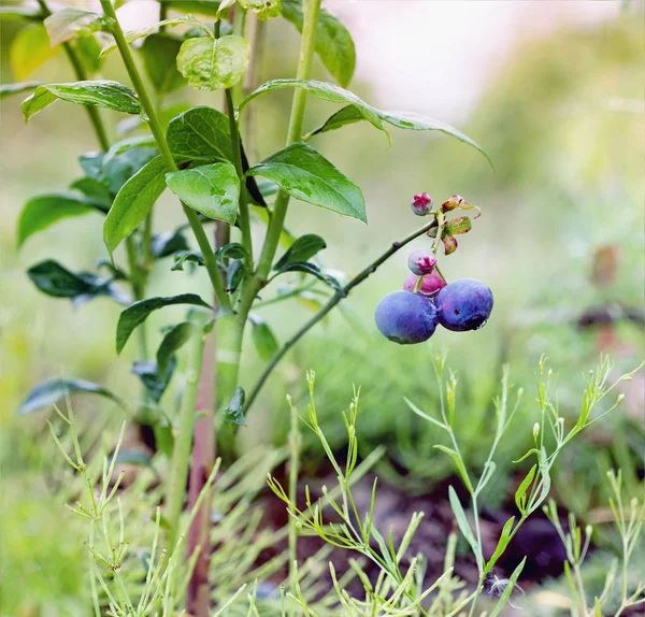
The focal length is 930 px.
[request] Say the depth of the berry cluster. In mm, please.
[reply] 248 mm
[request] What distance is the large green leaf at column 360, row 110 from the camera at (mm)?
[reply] 228 mm
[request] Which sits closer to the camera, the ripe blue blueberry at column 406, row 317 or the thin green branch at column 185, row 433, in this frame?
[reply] The ripe blue blueberry
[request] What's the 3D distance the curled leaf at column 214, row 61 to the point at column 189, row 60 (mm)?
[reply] 6 mm
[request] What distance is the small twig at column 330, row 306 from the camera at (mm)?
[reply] 277 mm
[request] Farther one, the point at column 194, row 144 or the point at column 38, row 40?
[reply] The point at column 38, row 40
